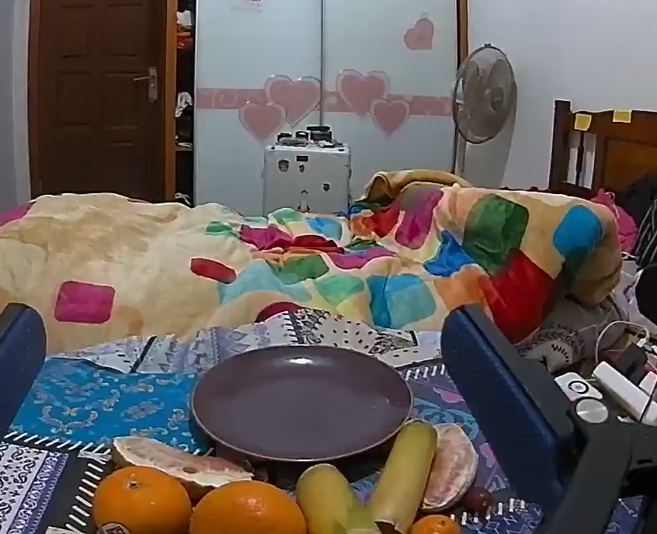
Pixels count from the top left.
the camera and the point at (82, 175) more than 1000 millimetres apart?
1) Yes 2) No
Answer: 1)
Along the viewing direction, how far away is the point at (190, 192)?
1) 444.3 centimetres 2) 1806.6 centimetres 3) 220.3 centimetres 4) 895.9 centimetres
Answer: 3)
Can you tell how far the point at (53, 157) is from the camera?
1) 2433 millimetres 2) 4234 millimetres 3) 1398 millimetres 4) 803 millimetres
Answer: 1)
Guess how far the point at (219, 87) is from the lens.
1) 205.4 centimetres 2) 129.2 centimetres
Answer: 1)
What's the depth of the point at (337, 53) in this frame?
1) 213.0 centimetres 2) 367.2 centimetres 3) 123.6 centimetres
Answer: 1)
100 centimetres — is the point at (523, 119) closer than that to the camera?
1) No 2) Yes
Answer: 1)
